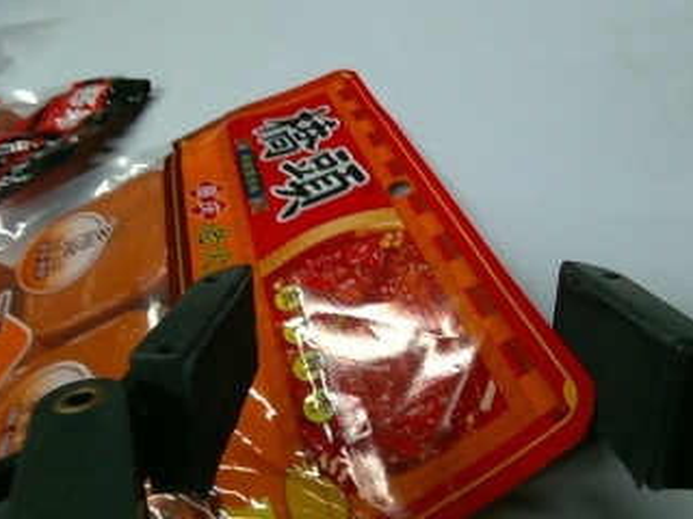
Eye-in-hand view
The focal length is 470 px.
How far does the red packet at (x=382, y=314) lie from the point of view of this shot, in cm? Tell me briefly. It's about 12.5 cm away.
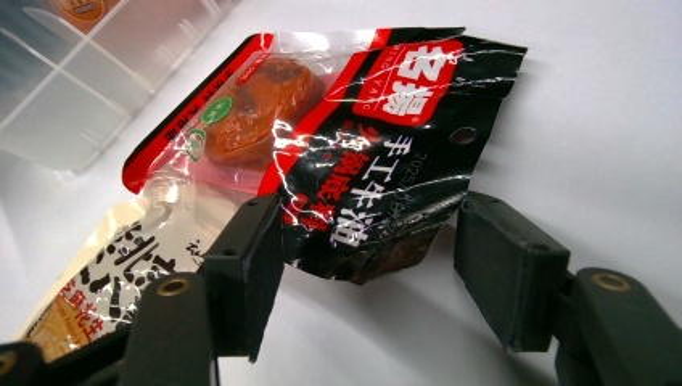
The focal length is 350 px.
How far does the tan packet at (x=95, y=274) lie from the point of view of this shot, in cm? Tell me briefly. It's about 15.1 cm away.
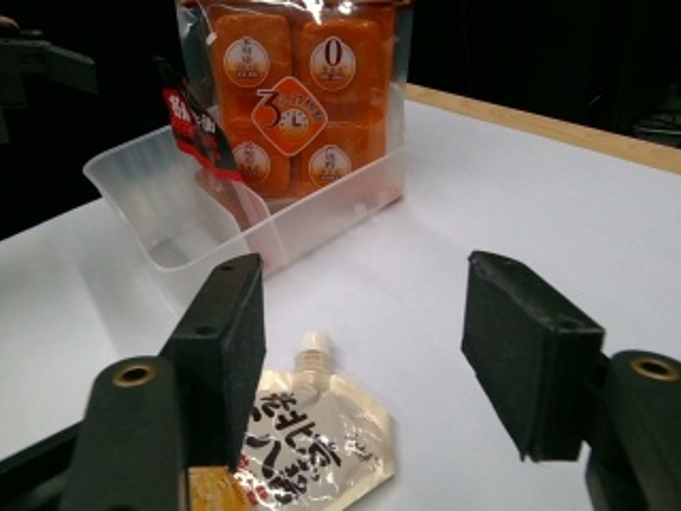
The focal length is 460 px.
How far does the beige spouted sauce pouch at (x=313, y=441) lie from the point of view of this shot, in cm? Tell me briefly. It's about 22.4 cm away.
